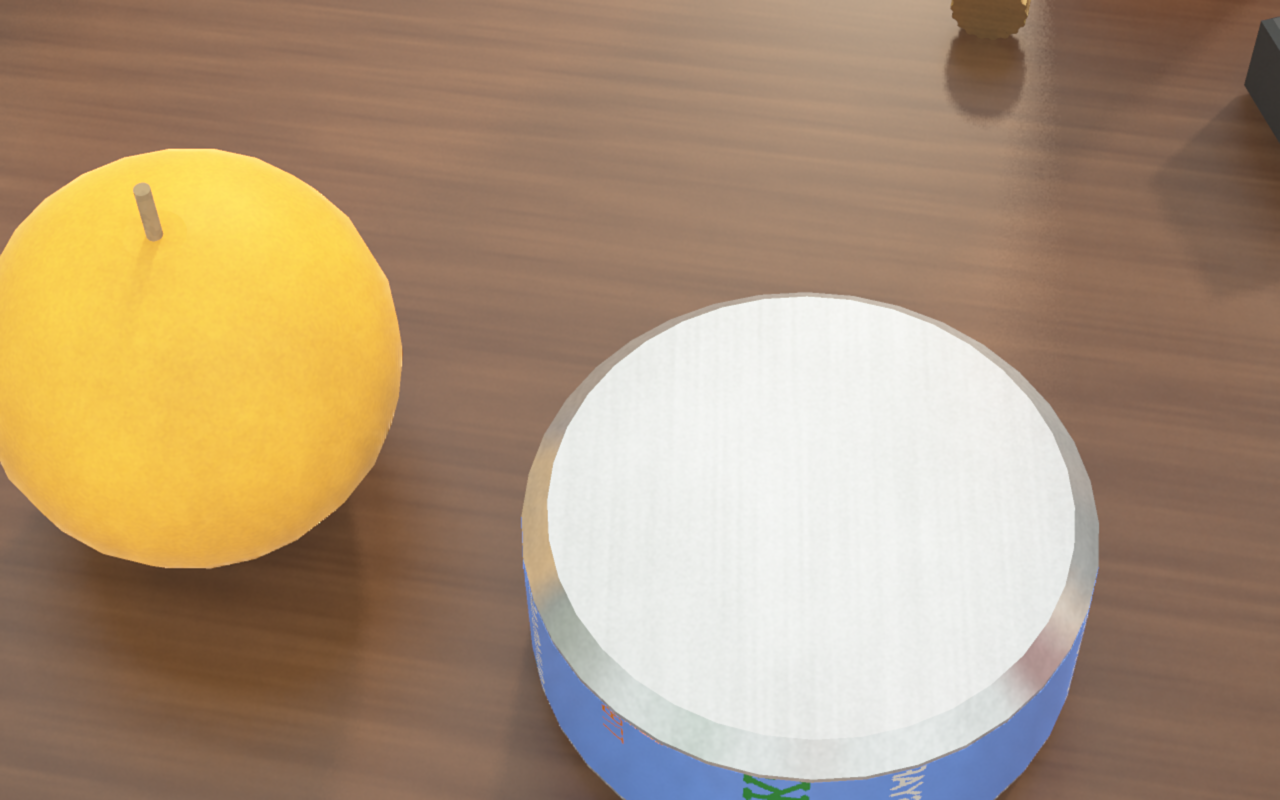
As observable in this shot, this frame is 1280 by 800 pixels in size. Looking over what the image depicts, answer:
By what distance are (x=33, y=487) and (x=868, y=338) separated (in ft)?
0.42

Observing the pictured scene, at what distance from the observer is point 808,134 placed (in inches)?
17.43

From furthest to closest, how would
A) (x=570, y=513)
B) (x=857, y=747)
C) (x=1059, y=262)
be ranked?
1. (x=1059, y=262)
2. (x=570, y=513)
3. (x=857, y=747)

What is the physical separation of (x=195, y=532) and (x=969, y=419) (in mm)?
116

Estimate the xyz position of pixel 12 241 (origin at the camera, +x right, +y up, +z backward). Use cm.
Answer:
(-9.5, 2.4, -36.6)

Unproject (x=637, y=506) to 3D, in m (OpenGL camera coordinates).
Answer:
(0.000, -0.016, -0.355)

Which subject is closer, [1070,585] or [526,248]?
[1070,585]

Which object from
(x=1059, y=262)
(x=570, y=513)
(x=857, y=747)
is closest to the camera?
(x=857, y=747)

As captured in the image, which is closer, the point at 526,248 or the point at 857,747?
the point at 857,747

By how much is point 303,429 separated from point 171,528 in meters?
0.03

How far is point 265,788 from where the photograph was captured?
36.8 cm

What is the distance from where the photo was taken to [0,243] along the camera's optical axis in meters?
0.43

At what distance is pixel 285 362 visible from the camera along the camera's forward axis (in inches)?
13.83

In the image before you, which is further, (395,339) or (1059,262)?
(1059,262)

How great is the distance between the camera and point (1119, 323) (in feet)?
1.36

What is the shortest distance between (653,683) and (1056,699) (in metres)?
0.06

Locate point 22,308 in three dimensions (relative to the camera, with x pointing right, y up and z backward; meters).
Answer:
(-0.090, 0.013, -0.353)

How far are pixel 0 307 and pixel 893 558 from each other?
0.447 ft

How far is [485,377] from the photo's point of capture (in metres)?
0.41

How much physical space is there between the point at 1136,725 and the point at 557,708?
3.50 inches

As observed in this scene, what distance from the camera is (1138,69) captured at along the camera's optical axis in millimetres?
450

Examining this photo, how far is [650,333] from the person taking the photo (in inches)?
14.81

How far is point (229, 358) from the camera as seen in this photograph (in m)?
0.35
